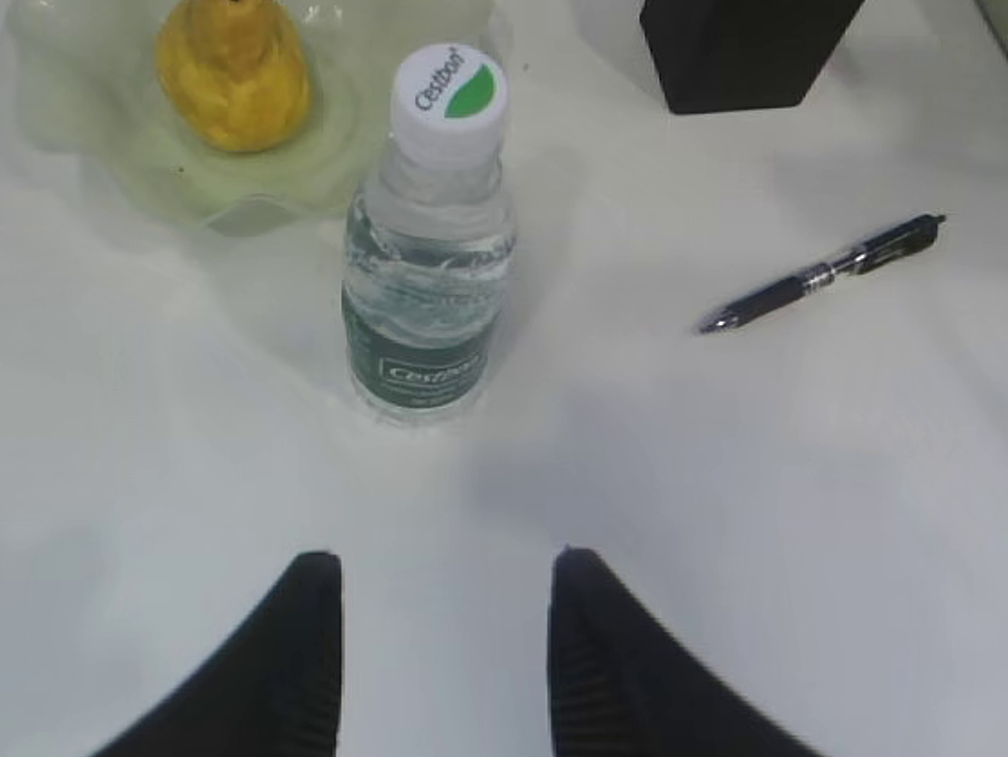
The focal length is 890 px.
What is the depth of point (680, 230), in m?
0.442
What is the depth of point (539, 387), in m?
0.399
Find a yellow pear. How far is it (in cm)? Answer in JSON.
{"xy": [233, 69], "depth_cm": 38.9}
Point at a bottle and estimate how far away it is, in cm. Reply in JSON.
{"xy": [427, 268], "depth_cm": 27.7}
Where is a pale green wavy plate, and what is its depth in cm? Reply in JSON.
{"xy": [89, 112], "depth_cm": 40.9}
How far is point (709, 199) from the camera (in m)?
0.451
